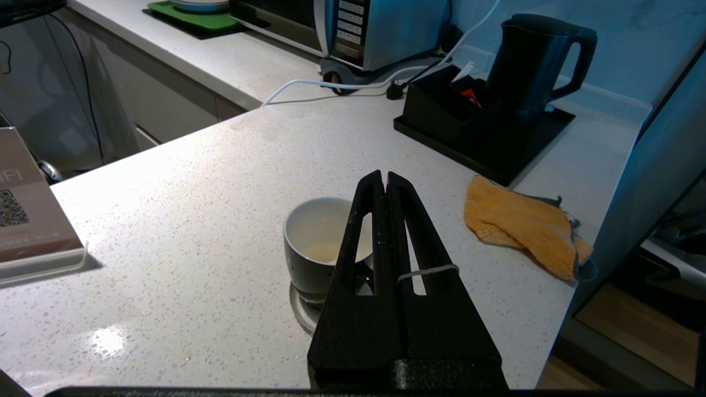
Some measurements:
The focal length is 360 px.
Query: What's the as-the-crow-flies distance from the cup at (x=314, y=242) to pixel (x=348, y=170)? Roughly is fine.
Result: 24 cm
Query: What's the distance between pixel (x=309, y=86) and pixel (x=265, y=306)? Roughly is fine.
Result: 55 cm
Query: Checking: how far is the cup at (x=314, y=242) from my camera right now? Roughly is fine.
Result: 35 cm
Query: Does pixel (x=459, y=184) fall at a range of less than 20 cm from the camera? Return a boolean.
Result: False
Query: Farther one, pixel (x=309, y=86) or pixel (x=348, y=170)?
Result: Pixel (x=309, y=86)
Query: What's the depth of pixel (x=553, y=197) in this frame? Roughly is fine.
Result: 57 cm
